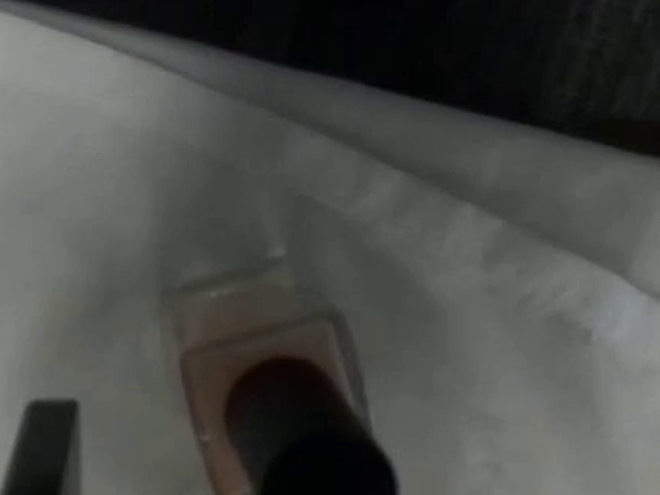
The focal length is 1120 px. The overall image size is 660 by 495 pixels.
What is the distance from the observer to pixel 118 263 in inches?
8.07

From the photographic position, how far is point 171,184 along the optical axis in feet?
0.672

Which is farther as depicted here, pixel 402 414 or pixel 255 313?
pixel 402 414

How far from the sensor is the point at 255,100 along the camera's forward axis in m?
0.207

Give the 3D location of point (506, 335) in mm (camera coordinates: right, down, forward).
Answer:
(33, 17, 222)

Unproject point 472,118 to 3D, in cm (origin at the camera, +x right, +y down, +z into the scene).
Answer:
(2.6, -2.4, 21.8)

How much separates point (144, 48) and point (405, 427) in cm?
8.8

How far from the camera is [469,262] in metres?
0.217

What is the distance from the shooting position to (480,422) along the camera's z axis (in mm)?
224

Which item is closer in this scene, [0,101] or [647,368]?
[0,101]

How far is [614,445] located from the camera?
0.756 ft

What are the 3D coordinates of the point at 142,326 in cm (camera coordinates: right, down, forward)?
(-3.5, 1.5, 20.8)

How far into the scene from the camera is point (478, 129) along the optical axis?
217 millimetres

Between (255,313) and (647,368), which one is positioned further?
(647,368)

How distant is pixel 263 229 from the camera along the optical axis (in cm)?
21.0

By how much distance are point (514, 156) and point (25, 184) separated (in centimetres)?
9.2

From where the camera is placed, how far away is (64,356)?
205 millimetres

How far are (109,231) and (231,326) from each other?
3.9cm

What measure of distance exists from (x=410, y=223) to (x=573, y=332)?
39mm

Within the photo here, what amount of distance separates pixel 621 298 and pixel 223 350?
90mm

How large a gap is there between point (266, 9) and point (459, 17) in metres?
0.192
